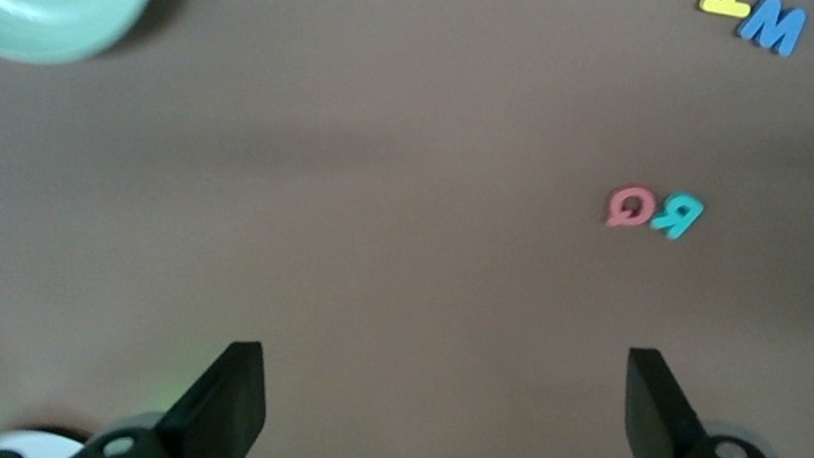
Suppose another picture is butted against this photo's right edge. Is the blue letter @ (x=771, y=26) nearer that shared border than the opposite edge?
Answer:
yes
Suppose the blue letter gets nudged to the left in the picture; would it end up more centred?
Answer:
yes
